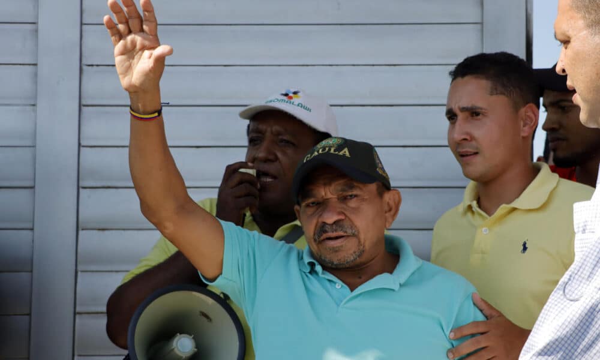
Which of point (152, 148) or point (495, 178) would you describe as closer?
point (152, 148)

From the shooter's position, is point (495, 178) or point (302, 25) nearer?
point (495, 178)

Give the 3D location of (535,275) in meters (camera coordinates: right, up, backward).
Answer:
(0.79, -0.32, -5.06)

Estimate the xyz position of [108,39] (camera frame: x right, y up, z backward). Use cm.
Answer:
(-98, 72, -775)

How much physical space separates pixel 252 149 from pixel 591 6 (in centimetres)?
279

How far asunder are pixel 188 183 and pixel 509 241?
2.70m

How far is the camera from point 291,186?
5762 mm

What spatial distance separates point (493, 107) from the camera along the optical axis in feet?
18.9

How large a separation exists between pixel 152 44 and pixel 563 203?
1.81 m

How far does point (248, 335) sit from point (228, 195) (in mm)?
528

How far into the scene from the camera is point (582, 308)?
9.47ft

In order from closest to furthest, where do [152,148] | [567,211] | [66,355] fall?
[152,148] < [567,211] < [66,355]

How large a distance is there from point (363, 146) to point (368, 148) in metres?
0.02

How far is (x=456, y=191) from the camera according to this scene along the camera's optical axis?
24.9 ft

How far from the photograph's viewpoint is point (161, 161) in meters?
4.52

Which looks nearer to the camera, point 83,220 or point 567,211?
point 567,211

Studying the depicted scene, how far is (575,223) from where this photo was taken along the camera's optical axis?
3217 millimetres

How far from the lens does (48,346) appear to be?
7418 mm

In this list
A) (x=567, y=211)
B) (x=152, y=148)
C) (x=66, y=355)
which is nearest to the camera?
(x=152, y=148)

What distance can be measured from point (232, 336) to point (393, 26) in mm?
3018

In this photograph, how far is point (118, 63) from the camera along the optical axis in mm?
4285

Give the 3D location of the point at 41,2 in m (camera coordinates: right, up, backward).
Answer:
(-1.33, 0.91, -7.74)

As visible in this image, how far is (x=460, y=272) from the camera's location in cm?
560
